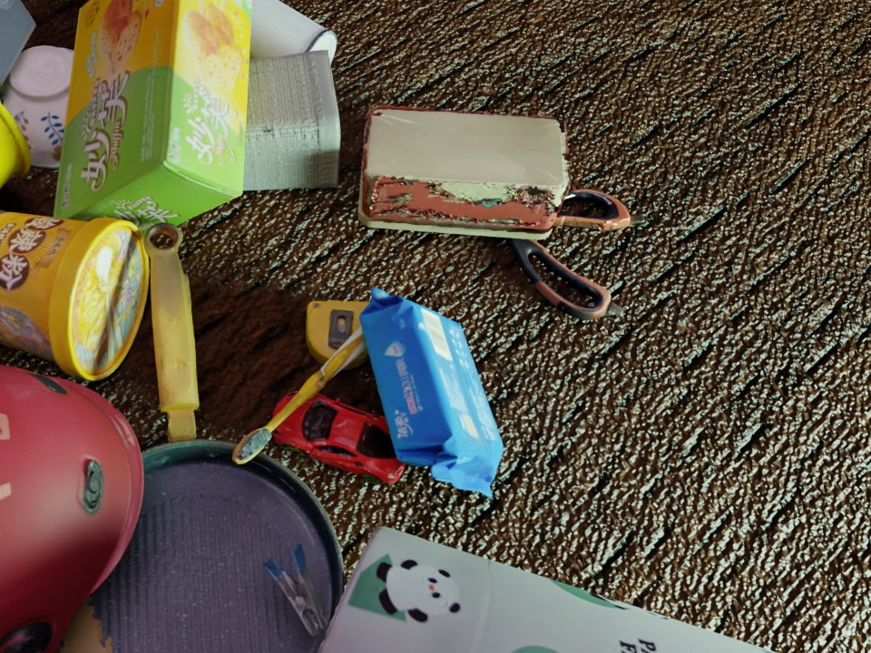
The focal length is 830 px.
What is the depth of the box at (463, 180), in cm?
69.3
